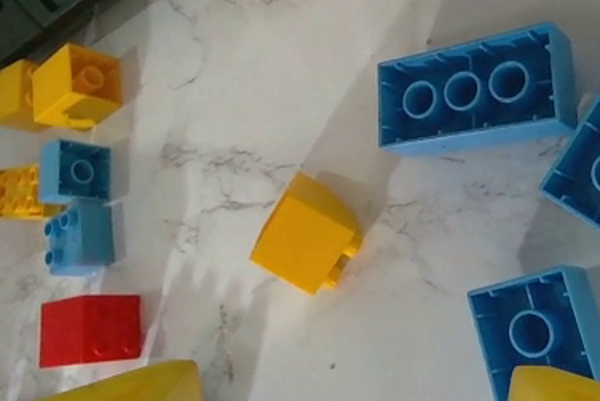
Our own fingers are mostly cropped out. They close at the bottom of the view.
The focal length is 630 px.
Input: Which way should the end effector shift to line up with the long blue lego seen at <535, 320>, left or right?
Output: right
Input: Which way should the end effector shift to line up with the yellow lego seen at <311, 235>, left or right?
Output: left
Input: Which way should the end effector shift to line up with the red lego seen at <88, 328>, left or right?
Output: left
Input: How much further along its pointing direction must the tool tip go to reach the level of the long blue lego seen at <535, 320>? [mm]
Output: 78 mm
Input: Would moving the gripper 300 mm in its pointing direction leave it still before the yellow lego seen at <311, 235>? Reply YES or NO.
Output: NO
Input: Can you tell how far the red lego seen at <88, 328> is from the camera? [mm]
Output: 292 mm
